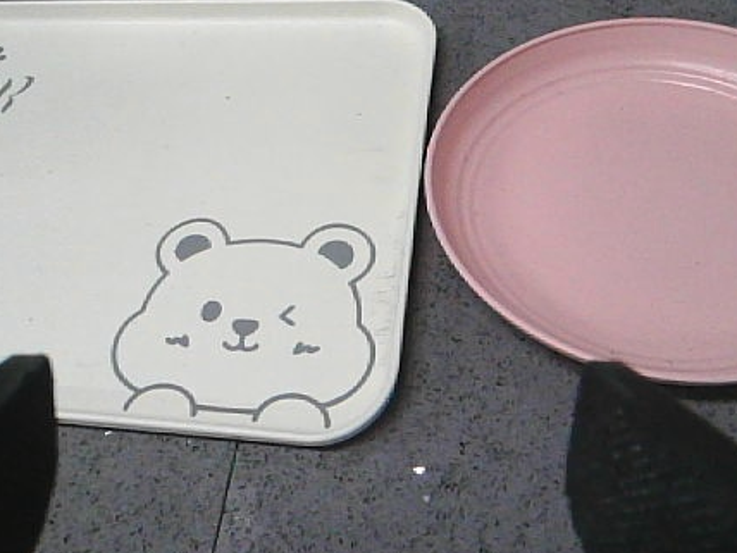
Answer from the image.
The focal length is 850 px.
The range from the camera to the surface at column 26, row 147 is 452 mm.
The camera sees the surface at column 570, row 252 at a depth of 379 mm.
The camera is separated from the surface at column 710, row 204 by 387 mm.
The estimated depth of the surface at column 243, row 142 from the camera is 437 mm.
Straight-line distance, the surface at column 243, row 142 to the surface at column 26, row 147: 122 mm.
Relative to the camera, the surface at column 114, row 118 sits at a depth of 458 mm.
